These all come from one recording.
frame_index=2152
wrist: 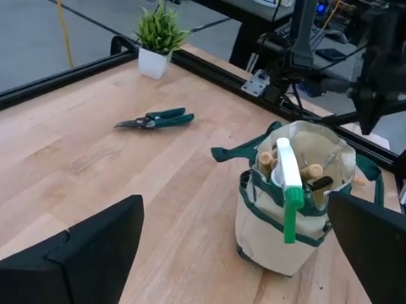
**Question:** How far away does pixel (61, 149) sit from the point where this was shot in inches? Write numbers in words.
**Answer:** Seventeen inches.

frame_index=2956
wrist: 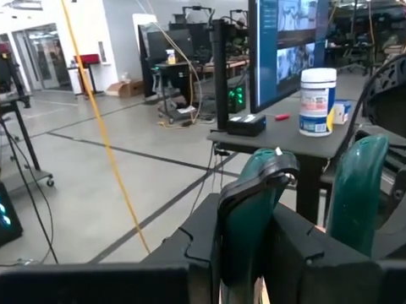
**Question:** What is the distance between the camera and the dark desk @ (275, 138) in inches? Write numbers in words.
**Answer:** Thirty-eight inches.

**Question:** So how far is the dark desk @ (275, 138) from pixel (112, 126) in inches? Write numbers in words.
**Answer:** One hundred eighty-nine inches.

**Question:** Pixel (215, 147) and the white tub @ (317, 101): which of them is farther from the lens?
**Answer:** Pixel (215, 147).

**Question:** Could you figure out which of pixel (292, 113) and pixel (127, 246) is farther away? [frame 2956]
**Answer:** Pixel (127, 246).

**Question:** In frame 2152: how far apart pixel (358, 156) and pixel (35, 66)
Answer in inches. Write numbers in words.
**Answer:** One hundred one inches.

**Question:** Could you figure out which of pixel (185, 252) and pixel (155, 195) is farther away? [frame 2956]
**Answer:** Pixel (155, 195).

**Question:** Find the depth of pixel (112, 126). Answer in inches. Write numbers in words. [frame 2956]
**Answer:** Two hundred nine inches.

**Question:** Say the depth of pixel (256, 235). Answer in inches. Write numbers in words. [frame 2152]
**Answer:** Thirteen inches.

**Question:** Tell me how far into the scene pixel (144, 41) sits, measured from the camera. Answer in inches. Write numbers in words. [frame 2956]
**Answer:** Two hundred fourteen inches.

